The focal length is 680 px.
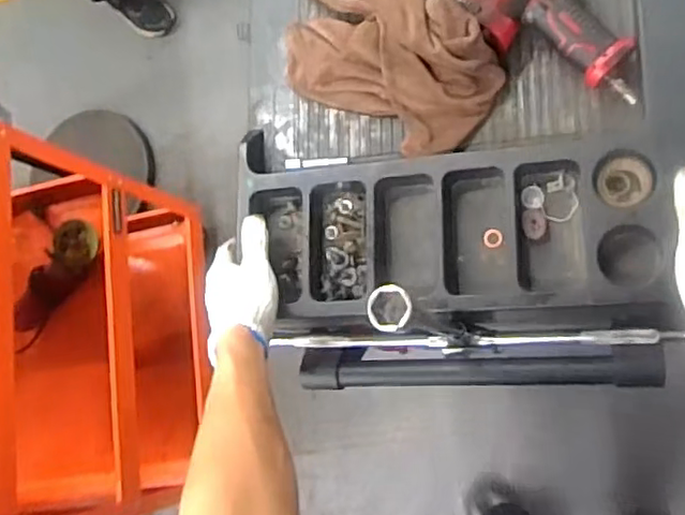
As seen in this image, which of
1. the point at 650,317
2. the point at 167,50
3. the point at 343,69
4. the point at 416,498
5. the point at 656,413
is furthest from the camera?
the point at 167,50

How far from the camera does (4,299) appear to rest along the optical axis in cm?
104.3

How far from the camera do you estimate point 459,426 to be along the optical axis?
4.809 ft

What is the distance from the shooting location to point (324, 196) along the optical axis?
716 mm

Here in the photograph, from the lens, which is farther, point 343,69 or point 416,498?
point 416,498

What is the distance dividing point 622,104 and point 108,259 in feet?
3.287

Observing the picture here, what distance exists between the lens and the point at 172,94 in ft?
6.114

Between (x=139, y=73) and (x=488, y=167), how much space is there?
1.501 meters

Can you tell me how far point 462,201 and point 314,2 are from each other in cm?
28.7

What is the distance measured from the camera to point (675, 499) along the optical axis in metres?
1.318

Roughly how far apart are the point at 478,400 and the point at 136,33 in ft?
4.348

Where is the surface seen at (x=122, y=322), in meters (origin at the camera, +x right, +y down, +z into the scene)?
(-0.416, 0.124, 1.312)

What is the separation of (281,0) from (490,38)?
0.890ft

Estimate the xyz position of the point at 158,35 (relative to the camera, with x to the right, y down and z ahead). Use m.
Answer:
(-0.498, -0.601, 1.875)

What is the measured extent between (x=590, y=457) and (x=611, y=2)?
1028mm

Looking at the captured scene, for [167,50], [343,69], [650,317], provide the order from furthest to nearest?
[167,50] → [343,69] → [650,317]

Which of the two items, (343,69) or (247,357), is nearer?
(247,357)

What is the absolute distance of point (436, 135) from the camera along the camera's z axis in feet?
2.218

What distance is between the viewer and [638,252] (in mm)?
601

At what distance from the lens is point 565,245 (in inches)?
24.91

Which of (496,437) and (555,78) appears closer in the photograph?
(555,78)

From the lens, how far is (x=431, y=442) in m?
1.483

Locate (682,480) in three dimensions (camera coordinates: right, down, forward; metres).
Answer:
(0.683, 0.447, 1.312)
